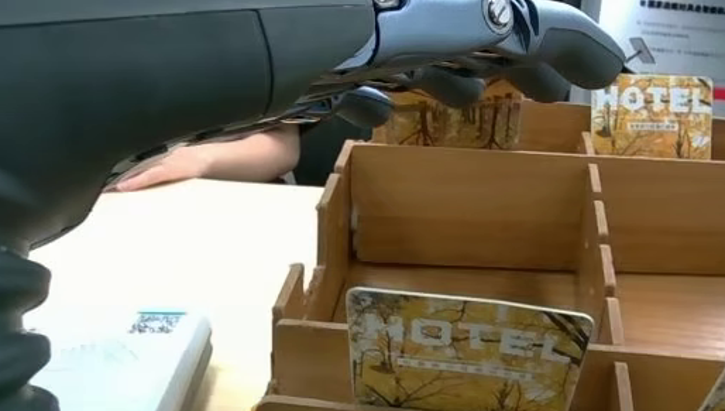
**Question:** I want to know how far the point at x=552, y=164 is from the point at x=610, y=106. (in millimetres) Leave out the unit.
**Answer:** 32

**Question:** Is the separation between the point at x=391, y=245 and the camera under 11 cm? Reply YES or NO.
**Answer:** NO

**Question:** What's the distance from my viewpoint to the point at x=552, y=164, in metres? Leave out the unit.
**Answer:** 0.192

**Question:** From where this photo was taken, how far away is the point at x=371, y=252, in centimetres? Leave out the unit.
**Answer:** 21.2

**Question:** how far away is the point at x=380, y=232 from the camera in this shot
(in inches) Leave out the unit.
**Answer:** 8.2

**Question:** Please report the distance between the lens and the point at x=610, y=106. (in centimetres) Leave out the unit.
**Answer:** 19.9

